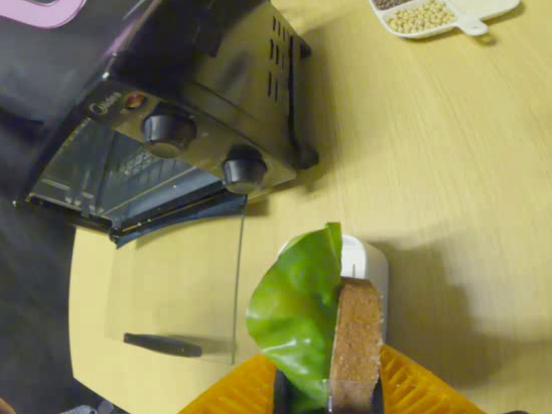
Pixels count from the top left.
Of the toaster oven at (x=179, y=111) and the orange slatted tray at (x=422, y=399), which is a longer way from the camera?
toaster oven

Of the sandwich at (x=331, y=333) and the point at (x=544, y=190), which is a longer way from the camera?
point at (x=544, y=190)

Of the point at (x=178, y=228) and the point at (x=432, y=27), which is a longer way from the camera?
point at (x=178, y=228)

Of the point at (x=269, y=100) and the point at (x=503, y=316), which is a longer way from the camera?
point at (x=269, y=100)

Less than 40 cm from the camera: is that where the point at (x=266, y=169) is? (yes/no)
Yes

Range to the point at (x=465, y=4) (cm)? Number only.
24.0

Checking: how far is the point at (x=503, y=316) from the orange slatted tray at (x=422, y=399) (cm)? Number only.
14.1

